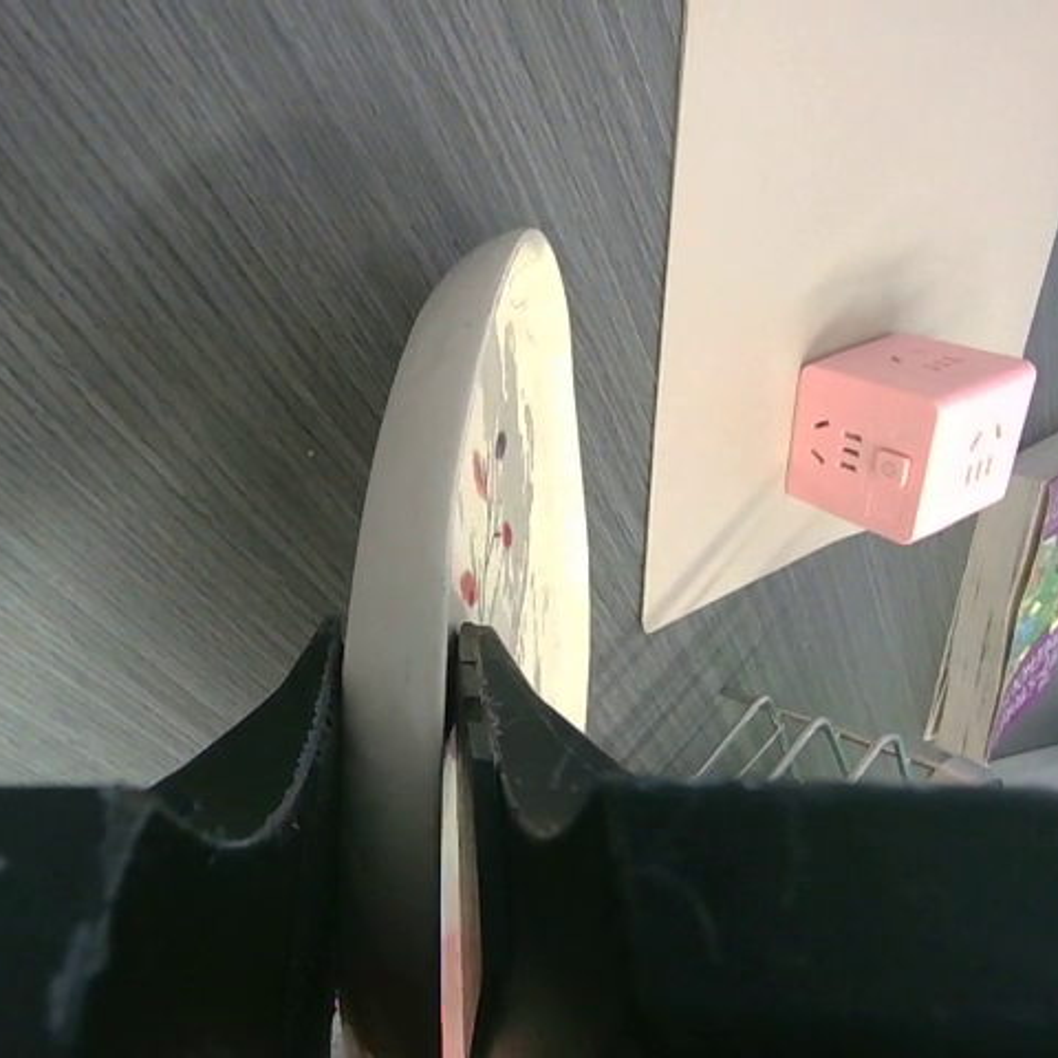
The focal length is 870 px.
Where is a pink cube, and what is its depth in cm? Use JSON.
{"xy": [904, 439], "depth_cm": 30.8}
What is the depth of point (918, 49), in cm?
30.3
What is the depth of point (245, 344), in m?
0.209
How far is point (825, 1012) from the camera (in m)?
0.030
